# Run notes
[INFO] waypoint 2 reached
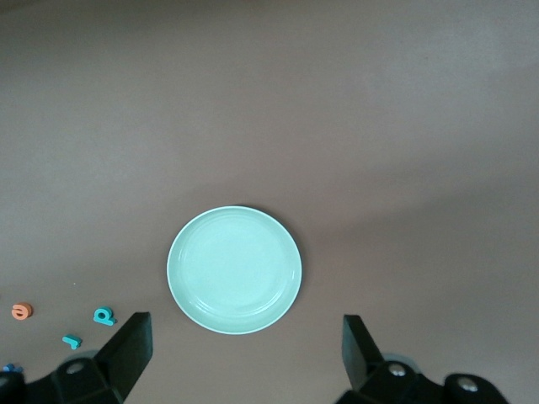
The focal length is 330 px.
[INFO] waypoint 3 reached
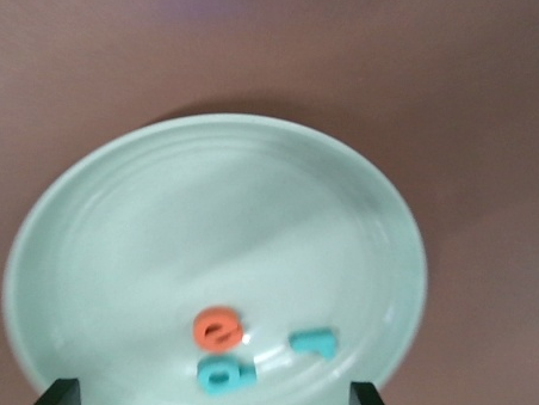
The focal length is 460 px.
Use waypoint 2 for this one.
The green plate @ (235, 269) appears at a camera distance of 50 centimeters.
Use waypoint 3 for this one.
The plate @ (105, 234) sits 22 centimeters from the camera.
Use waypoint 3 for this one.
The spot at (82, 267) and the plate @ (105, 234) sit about 2 centimeters from each other.
